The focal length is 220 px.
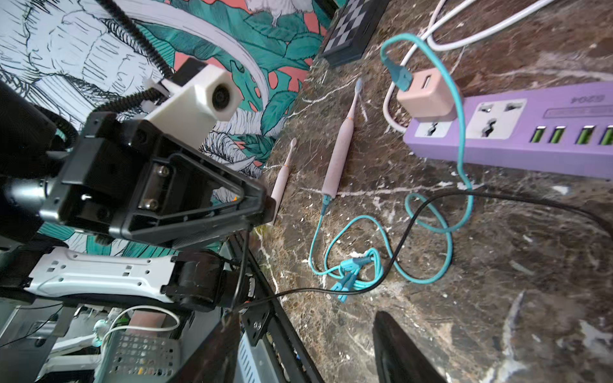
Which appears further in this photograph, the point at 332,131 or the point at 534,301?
the point at 332,131

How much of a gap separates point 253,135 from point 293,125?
0.15 m

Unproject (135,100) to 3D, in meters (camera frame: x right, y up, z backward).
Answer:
(-0.116, 0.057, -0.146)

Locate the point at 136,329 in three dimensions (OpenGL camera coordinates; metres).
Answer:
(-0.460, -0.349, -0.568)

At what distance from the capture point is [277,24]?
2.102 feet

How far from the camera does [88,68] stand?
0.47 metres

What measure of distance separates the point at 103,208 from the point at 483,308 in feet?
0.87

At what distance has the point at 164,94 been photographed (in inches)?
5.99

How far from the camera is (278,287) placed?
0.37 m

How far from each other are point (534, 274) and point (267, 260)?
0.38m

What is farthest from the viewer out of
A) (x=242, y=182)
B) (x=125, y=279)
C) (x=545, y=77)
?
(x=125, y=279)

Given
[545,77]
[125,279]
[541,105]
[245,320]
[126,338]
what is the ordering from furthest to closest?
[126,338]
[245,320]
[125,279]
[545,77]
[541,105]

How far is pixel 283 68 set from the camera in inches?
26.58

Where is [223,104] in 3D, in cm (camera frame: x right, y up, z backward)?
(-6.5, 6.3, -17.0)

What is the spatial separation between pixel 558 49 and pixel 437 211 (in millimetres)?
164

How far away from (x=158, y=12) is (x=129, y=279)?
0.54 metres

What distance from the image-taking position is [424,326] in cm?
18.9

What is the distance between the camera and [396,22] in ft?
1.33

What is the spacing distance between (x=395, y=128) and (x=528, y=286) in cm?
20.3

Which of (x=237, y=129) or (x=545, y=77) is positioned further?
(x=237, y=129)

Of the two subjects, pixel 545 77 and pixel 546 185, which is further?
pixel 545 77

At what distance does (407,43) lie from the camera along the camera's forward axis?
356mm

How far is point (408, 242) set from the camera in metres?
0.23
